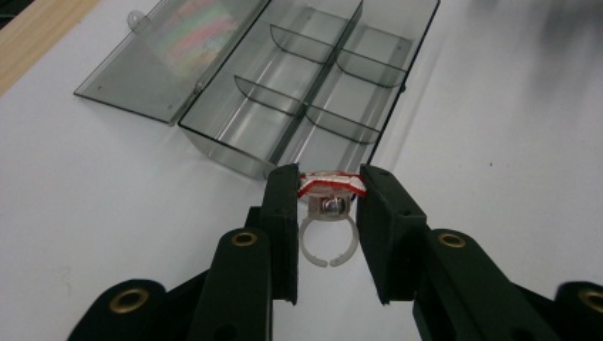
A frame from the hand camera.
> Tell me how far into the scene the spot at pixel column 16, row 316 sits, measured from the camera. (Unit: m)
0.203 metres
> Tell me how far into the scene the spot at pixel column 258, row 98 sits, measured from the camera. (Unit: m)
0.254 metres
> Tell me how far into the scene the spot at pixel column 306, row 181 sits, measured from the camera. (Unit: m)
0.096 metres
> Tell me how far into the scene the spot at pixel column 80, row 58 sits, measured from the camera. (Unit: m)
0.284 metres
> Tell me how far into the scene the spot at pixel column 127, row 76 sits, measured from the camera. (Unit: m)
0.273 metres
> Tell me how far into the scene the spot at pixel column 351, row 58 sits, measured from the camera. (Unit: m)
0.257 metres
